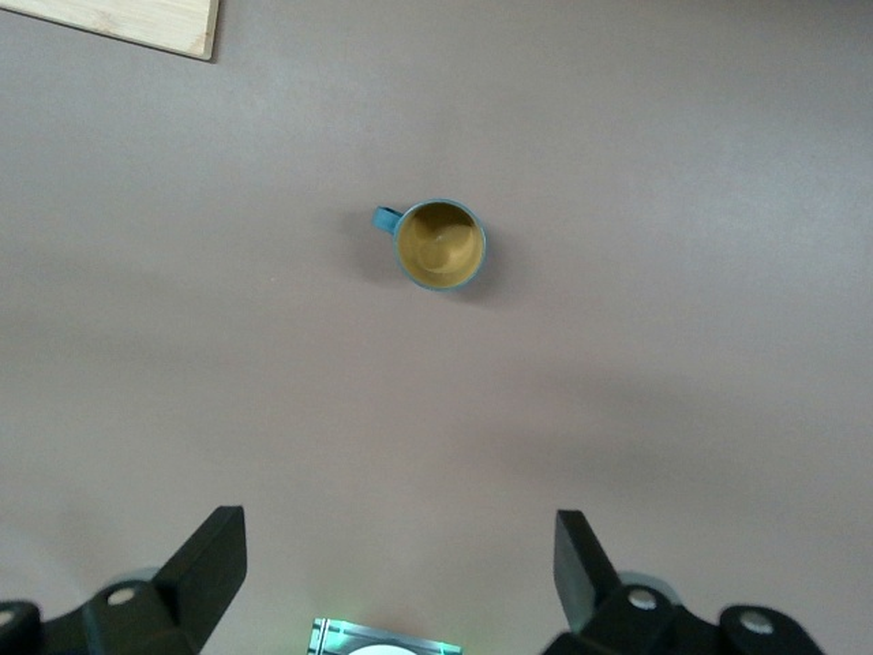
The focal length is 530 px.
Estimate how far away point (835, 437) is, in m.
0.59
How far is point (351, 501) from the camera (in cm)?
62.7
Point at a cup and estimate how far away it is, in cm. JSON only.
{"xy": [438, 235], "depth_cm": 55.8}
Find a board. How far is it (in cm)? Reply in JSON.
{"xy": [178, 26], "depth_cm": 51.1}
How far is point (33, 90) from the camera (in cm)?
53.6
